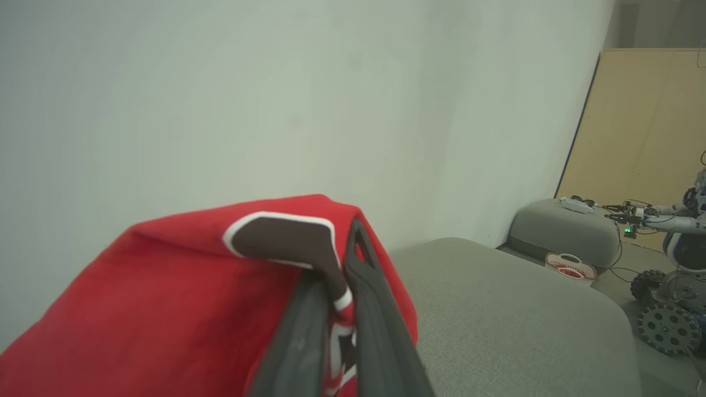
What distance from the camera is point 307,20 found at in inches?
13.77

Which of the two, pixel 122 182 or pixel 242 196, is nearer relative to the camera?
pixel 122 182

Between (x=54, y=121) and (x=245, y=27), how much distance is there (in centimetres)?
21.5

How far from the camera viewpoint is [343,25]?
0.383 metres

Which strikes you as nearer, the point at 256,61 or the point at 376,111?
the point at 256,61

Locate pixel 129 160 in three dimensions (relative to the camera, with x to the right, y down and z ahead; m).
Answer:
(-0.247, -0.064, 0.287)

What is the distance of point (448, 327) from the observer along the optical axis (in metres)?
0.393

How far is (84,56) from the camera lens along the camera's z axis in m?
0.234

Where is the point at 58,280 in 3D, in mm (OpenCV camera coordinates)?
(-328, 68, 282)

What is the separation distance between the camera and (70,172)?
25.9 cm

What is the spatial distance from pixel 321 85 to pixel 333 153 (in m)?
0.105

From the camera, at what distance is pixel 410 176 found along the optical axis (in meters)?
0.635

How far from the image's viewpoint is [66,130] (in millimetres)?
245

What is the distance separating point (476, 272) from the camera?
58.0 centimetres

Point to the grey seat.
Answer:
(496,309)

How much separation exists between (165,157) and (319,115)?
0.711 ft

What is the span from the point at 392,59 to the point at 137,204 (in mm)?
447
